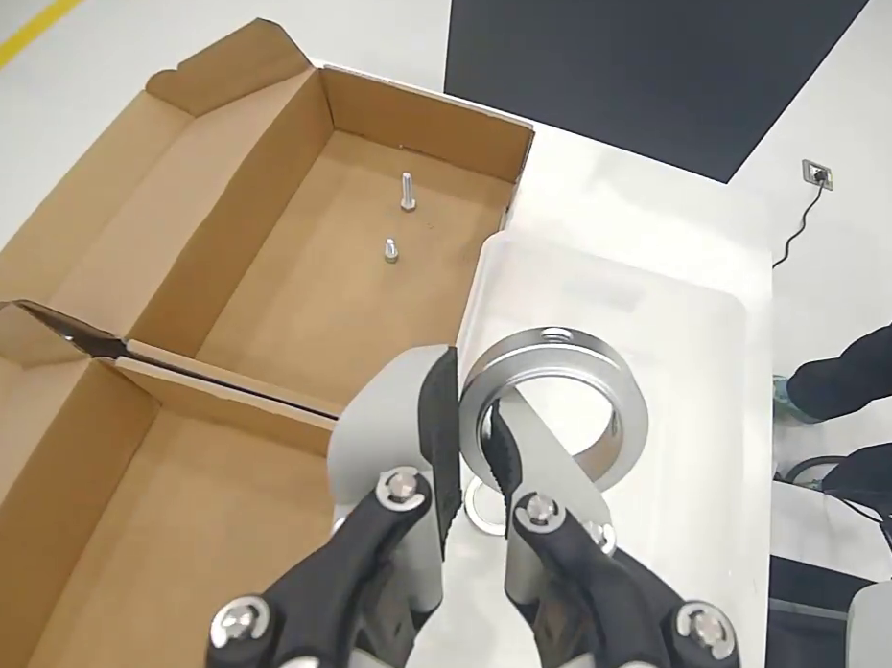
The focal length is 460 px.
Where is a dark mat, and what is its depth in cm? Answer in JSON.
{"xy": [669, 14], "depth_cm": 83.1}
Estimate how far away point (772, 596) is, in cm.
69.9
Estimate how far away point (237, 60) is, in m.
0.453
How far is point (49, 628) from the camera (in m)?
0.281
